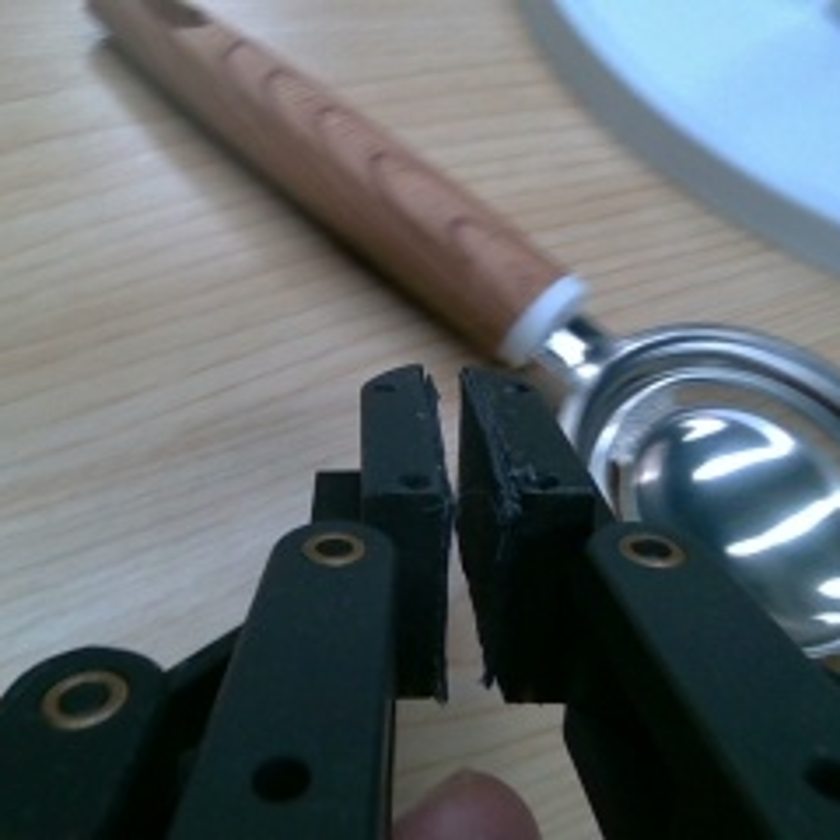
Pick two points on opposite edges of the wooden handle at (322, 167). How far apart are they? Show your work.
Actual size ~ 1.9 cm
Edges: (299, 198), (361, 118)
Apparent size = sqrt((361 - 299)**2 + (198 - 118)**2) = 101 px
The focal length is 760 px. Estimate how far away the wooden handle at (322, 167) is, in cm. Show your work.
Depth = focal length * actual size / apparent size = 760 * 1.9 / 101 = 14.3 cm
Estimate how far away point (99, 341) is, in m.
0.128
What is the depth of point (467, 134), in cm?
17.6
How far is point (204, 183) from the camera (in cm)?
15.1
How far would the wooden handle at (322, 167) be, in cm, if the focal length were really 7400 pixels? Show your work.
Depth = focal length * actual size / apparent size = 7400 * 1.9 / 101 = 139.2 cm
